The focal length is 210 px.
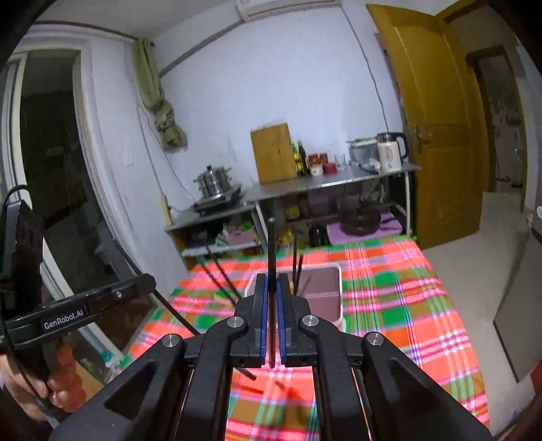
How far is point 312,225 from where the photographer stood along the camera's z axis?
67.80 inches

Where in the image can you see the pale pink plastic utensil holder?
[327,288]

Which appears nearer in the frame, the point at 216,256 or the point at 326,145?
the point at 326,145

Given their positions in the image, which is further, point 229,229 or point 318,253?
point 229,229

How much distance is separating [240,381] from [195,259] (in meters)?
1.465

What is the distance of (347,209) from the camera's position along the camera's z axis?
5.001ft

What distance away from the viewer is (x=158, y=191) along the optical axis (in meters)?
1.405

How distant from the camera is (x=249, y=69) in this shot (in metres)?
1.326

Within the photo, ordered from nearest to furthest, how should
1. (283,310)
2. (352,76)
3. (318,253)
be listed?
(283,310), (318,253), (352,76)

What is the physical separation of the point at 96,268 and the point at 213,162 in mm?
2237

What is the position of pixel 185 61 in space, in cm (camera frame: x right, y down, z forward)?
(-75.4, -148.3, 131.1)

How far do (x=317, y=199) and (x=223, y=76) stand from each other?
1.299m

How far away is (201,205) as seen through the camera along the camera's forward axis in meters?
1.393

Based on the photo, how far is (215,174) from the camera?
142.0 centimetres

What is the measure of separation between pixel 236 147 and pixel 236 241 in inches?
30.61

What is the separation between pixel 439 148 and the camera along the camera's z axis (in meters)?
1.015

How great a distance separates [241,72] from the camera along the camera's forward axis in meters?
1.343

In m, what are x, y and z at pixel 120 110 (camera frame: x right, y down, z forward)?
(-1.075, -0.844, 1.029)
